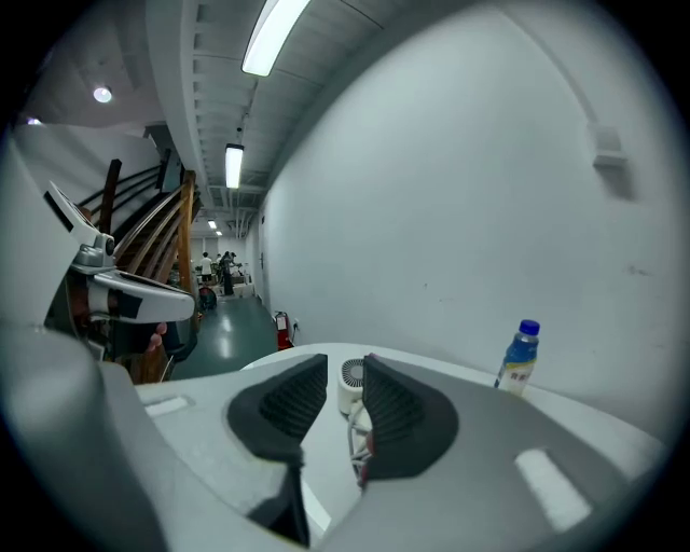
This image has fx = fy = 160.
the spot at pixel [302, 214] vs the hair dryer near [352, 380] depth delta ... 106 centimeters
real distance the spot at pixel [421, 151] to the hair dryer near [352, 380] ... 70 centimeters
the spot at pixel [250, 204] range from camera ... 351 centimeters
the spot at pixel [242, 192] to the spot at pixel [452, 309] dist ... 391 centimeters
